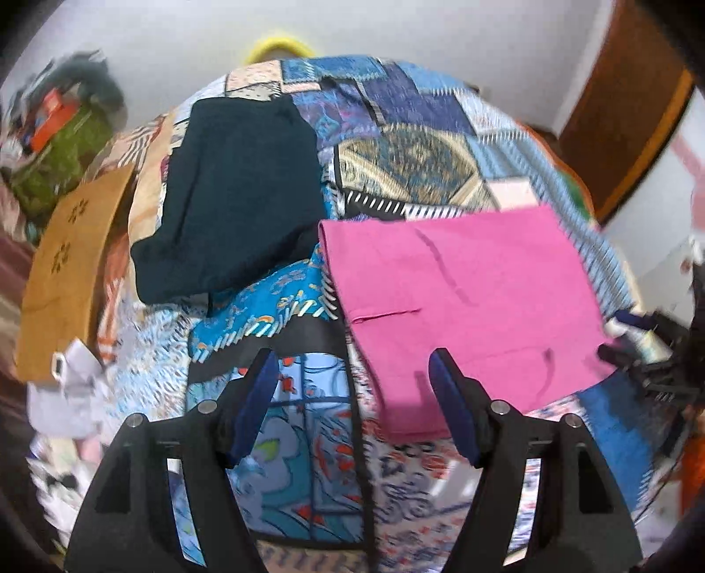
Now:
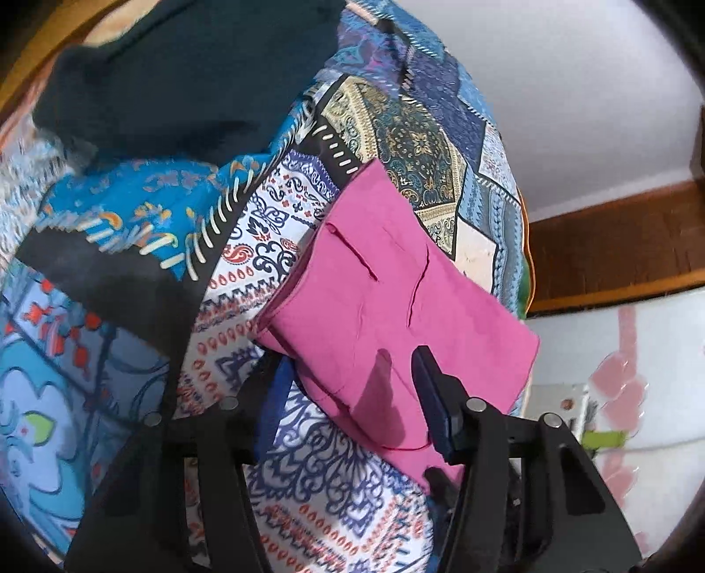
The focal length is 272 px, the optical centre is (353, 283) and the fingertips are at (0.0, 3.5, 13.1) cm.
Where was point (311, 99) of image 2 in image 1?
[329, 181]
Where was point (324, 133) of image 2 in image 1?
[354, 197]
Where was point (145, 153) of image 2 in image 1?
[251, 278]
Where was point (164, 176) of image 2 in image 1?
[280, 281]
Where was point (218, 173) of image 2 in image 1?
[312, 260]
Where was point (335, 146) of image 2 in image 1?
[366, 200]
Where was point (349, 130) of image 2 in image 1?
[367, 183]
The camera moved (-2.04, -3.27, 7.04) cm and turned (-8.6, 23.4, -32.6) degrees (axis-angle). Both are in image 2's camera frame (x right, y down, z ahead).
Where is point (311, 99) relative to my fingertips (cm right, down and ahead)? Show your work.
Same point in image 1: (329, 181)
Lens distortion: too large to triangulate
Depth by eye ≈ 18.9 cm
Right of the camera ≈ -3.5 cm
Down from the camera ≈ -15.6 cm
Offset = (right, down, depth) − fingertips = (-3.5, -15.6, 18.9) − (0.0, 3.5, 13.1) = (-3.5, -19.1, 5.8) cm
Between the fingers? no
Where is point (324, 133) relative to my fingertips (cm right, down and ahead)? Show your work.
Same point in image 1: (354, 197)
Lens distortion: too large to triangulate
Depth by eye ≈ 19.4 cm
Right of the camera ≈ -2.4 cm
Down from the camera ≈ -12.1 cm
Offset = (right, down, depth) − fingertips = (-2.4, -12.1, 19.4) − (0.0, 3.5, 13.1) = (-2.4, -15.6, 6.3) cm
Between the fingers? no
